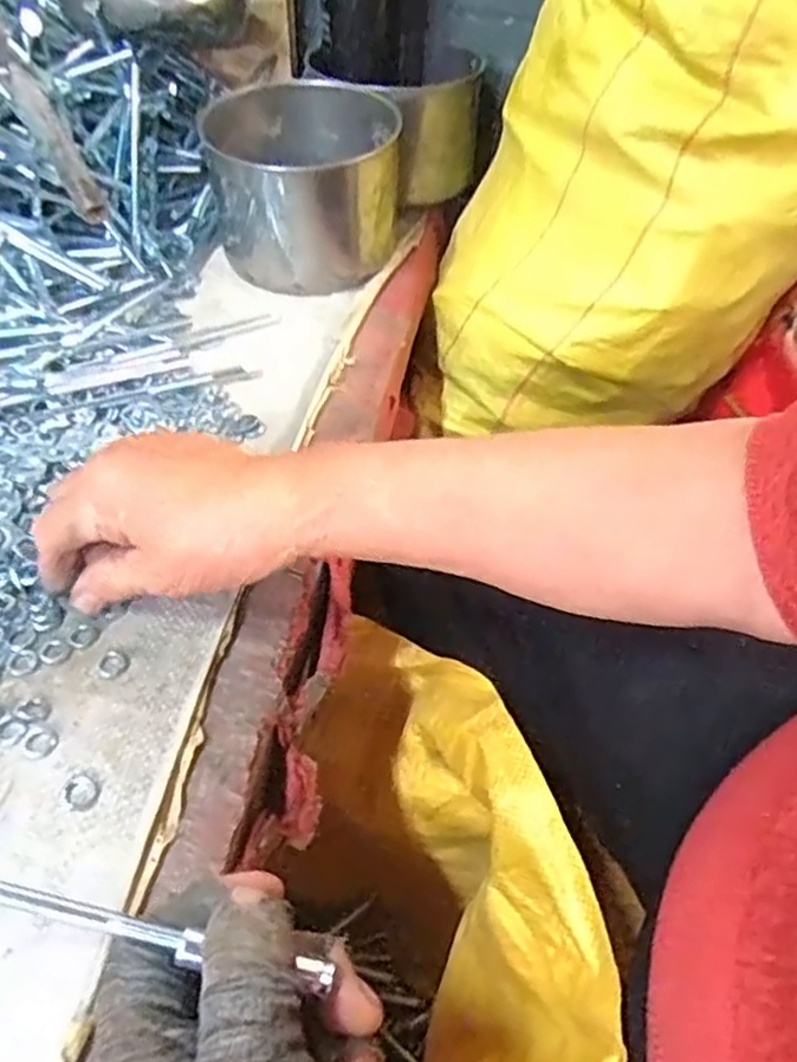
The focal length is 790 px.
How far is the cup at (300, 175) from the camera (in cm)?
57.1
